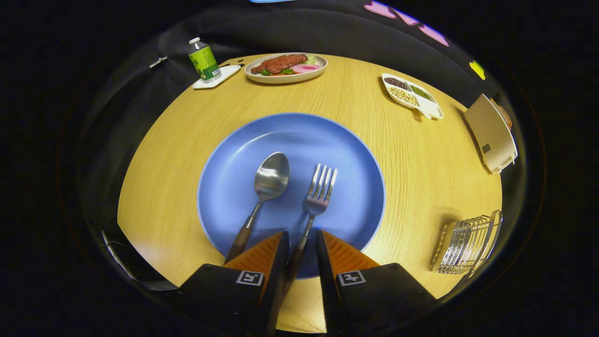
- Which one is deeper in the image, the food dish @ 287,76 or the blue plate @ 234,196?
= food dish
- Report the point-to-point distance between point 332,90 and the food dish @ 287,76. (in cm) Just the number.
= 9.3
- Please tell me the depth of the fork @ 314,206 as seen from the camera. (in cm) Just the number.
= 15.2
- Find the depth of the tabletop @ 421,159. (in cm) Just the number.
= 18.3
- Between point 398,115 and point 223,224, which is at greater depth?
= point 398,115
